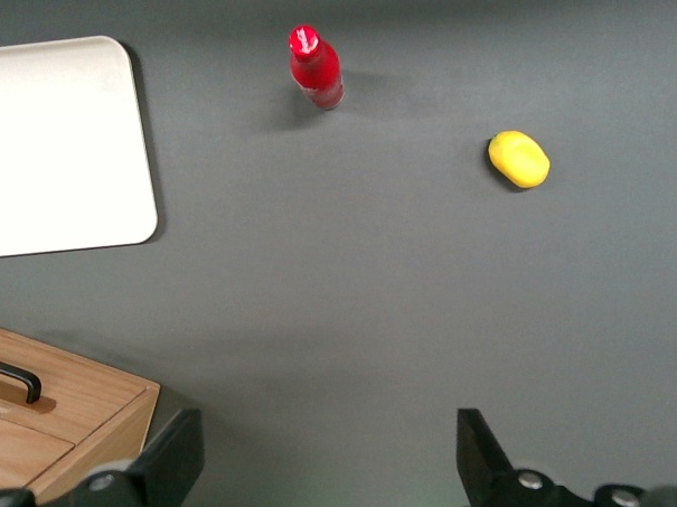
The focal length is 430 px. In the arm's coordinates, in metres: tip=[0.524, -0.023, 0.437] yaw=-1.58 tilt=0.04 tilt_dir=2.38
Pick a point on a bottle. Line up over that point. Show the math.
Bottle: pixel (316, 69)
Spot straight below the gripper: (355, 257)
Error right in the image ≈ -0.030 m
Error up in the image ≈ 0.203 m
Image right, in the arm's axes = (cos(yaw), sin(yaw)) = (cos(-1.58), sin(-1.58)) = (-0.009, -1.000)
Image up, in the arm's axes = (-sin(yaw), cos(yaw)) = (1.000, -0.009)
Move = error right * image right + error up * image up = -0.030 * (-0.009, -1.000) + 0.203 * (1.000, -0.009) = (0.203, 0.028) m
Target = tip + move = (0.524, -0.023) + (0.203, 0.028) = (0.727, 0.005) m
Distance to move = sqrt(0.203^2 + 0.028^2) = 0.205 m
Lined up before moving (within 0.02 m)? 0.205 >= 0.02, so no
